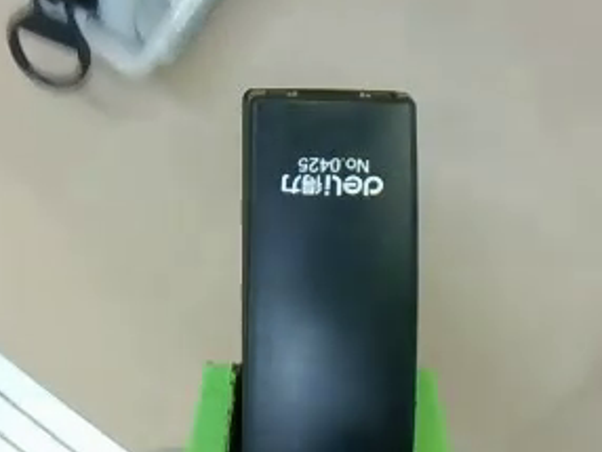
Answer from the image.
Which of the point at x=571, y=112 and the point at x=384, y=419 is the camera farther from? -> the point at x=571, y=112
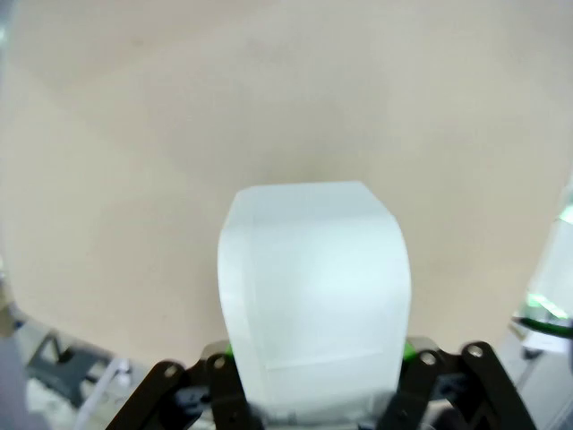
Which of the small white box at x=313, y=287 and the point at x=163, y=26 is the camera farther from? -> the point at x=163, y=26
